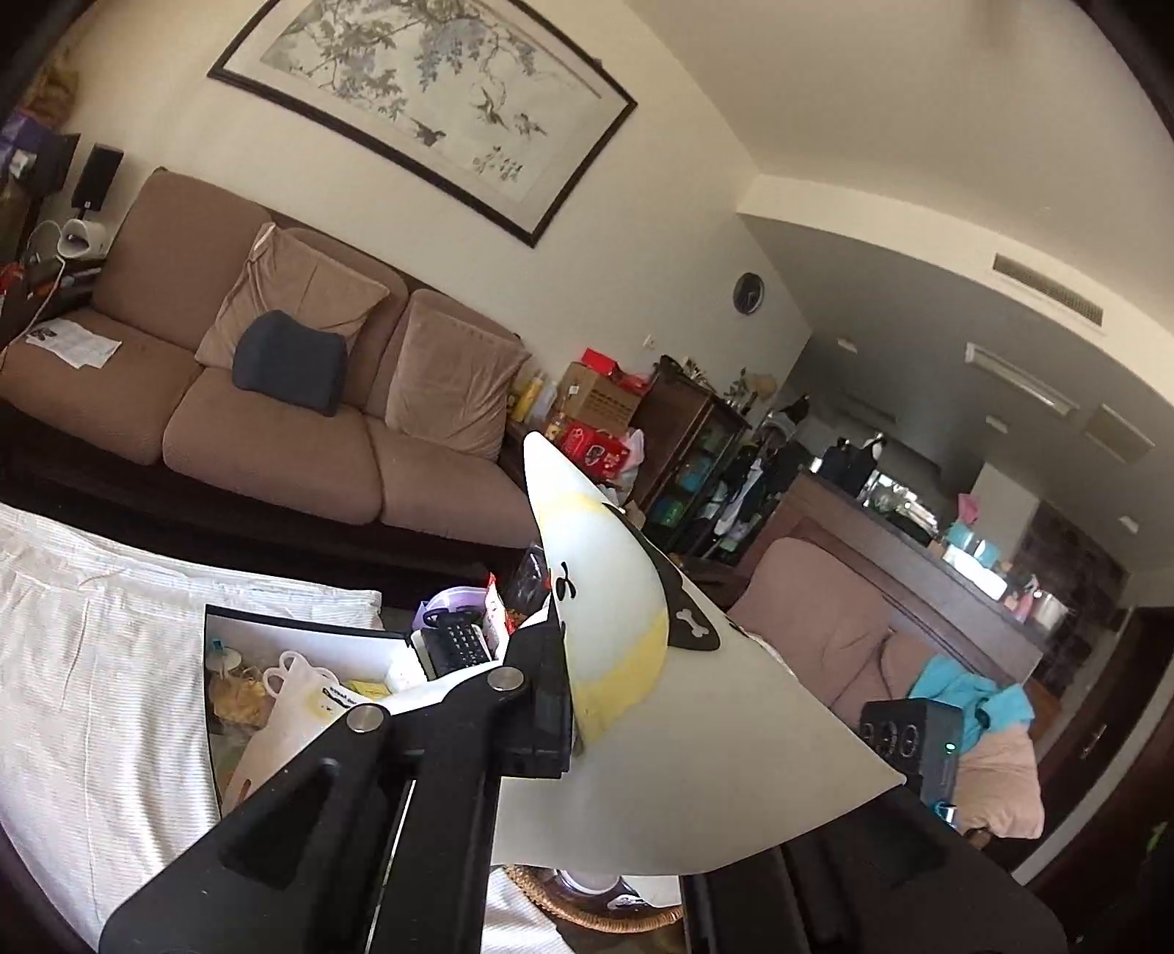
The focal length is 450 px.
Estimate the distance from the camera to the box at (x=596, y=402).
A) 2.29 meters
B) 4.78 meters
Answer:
A) 2.29 meters
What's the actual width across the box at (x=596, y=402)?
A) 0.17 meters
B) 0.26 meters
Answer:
B) 0.26 meters
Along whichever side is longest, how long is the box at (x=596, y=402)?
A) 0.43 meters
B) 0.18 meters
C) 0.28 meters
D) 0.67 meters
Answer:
A) 0.43 meters
